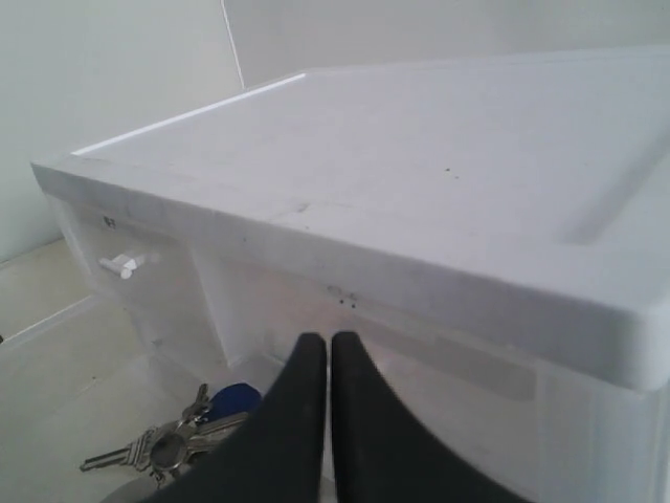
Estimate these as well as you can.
Find the distance between pixel column 44, row 131 and the camera. Roughly is fine.
Answer:
799 mm
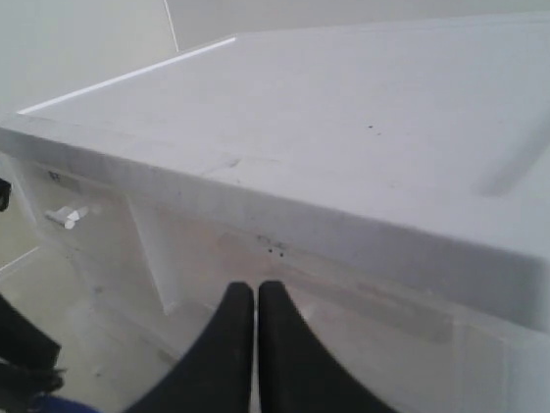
Find the distance between pixel column 225, row 80 and the camera. Roughly is fine.
Answer:
331 mm
